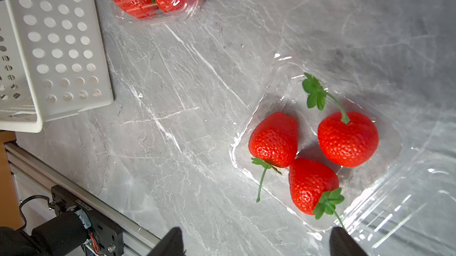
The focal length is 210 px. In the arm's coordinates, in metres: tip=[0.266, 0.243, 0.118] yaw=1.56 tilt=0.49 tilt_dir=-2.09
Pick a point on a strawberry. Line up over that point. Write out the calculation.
Strawberry: at (274, 137)
Where the gripper would land: (303, 163)
Offset right in the image ≈ -0.021 m
Offset up in the image ≈ 0.019 m
Image right, in the arm's axes = (cos(yaw), sin(yaw)) = (cos(1.56), sin(1.56)) = (0.011, 1.000)
Image up, in the arm's axes = (-sin(yaw), cos(yaw)) = (-1.000, 0.011)
Move = offset right × image right + offset up × image up = -0.021 × (0.011, 1.000) + 0.019 × (-1.000, 0.011) = (-0.019, -0.021) m
New position = tip + move = (0.266, 0.243) + (-0.019, -0.021) = (0.247, 0.222) m
Distance to move = √((-0.019)² + (-0.021)²) = 0.028 m
Already lined up (within 0.02 m)? 0.028 ≥ 0.02, so no
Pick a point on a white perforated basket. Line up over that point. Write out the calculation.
White perforated basket: at (35, 76)
Where the gripper would land: (303, 163)
Offset right in the image ≈ -0.258 m
Offset up in the image ≈ 0.059 m
Image right, in the arm's axes = (cos(yaw), sin(yaw)) = (cos(1.56), sin(1.56)) = (0.011, 1.000)
Image up, in the arm's axes = (-sin(yaw), cos(yaw)) = (-1.000, 0.011)
Move = offset right × image right + offset up × image up = -0.258 × (0.011, 1.000) + 0.059 × (-1.000, 0.011) = (-0.062, -0.257) m
New position = tip + move = (0.266, 0.243) + (-0.062, -0.257) = (0.204, -0.014) m
Distance to move = √((-0.062)² + (-0.257)²) = 0.264 m
Already lined up (within 0.02 m)? 0.264 ≥ 0.02, so no
